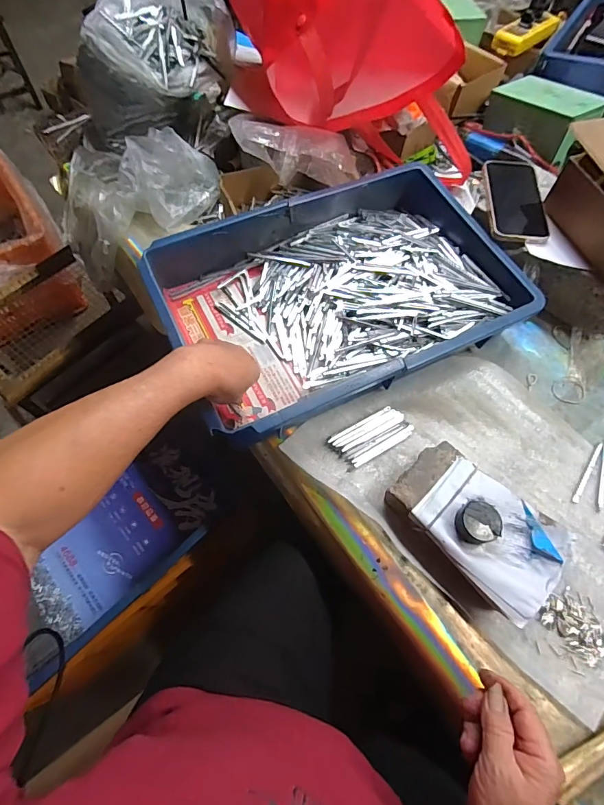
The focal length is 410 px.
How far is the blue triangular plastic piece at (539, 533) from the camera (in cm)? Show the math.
Edge pixels: (522, 501), (562, 564)
True span ≈ 7.4 cm
Span in pixels = √((562 − 522)² + (564 − 501)²) = 75 px
Depth = focal length × true span ÷ span in pixels = 410 × 7.4 ÷ 75 = 40.5 cm
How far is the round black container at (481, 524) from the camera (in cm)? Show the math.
Edge pixels: (454, 523), (502, 523)
True span ≈ 4.9 cm
Span in pixels = 502 − 454 = 48 px
Depth = focal length × true span ÷ span in pixels = 410 × 4.9 ÷ 48 = 41.9 cm
